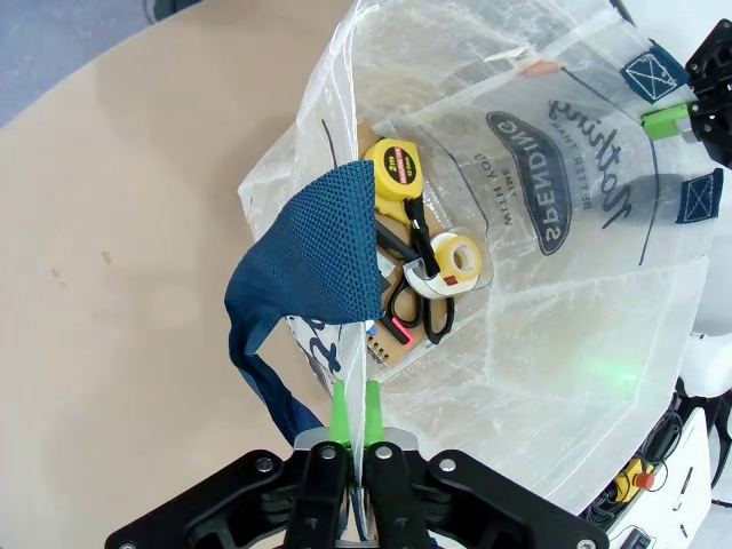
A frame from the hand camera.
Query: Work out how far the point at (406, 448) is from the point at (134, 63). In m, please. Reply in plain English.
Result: A straight line from the point at (406, 448) to the point at (134, 63) would be 0.436m long.
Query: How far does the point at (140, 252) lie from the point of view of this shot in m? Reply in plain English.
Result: The estimated depth of the point at (140, 252) from the camera is 0.345m.
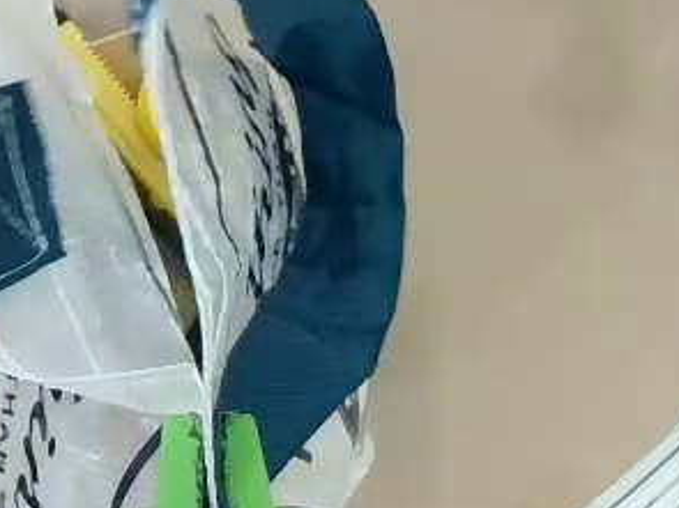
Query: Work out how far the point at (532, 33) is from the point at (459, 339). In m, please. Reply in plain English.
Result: A straight line from the point at (532, 33) to the point at (459, 339) would be 0.149m long.
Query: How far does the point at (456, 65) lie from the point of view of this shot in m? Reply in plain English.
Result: The estimated depth of the point at (456, 65) from the camera is 0.367m.
